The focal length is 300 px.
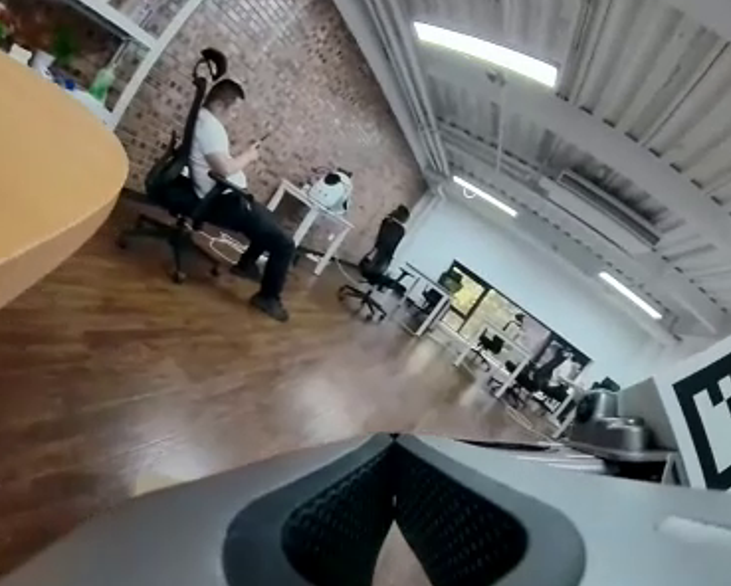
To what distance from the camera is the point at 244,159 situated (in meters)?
1.601

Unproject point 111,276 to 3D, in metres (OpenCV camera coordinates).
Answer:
(-1.196, -0.074, 1.190)

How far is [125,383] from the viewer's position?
32.33 inches

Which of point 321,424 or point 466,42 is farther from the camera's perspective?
point 466,42

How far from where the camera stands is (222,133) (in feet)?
4.739

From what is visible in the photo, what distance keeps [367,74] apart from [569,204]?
2.963m

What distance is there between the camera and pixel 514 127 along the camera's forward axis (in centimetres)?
318.2

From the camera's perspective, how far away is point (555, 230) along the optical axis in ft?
14.599

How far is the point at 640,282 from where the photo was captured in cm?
359.2

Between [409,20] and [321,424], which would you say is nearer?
[321,424]

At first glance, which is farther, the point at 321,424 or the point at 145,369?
the point at 321,424

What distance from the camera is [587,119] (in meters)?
2.116

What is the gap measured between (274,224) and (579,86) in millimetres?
2792

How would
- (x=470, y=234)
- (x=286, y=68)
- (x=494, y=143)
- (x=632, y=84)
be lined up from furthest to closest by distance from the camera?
(x=470, y=234) → (x=494, y=143) → (x=286, y=68) → (x=632, y=84)

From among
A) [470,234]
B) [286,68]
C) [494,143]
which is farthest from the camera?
[470,234]

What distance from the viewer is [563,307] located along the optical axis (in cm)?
440.5

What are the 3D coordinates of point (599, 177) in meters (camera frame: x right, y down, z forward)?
(2.743, -1.376, 2.811)

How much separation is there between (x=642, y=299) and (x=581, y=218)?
6.033 ft

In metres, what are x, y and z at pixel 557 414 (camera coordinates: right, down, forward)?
(3.041, 1.978, 4.061)

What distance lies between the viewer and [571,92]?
2.067m

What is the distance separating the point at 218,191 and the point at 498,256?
14.884ft

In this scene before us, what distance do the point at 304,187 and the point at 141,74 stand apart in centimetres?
211.9

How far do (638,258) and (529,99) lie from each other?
2758 millimetres
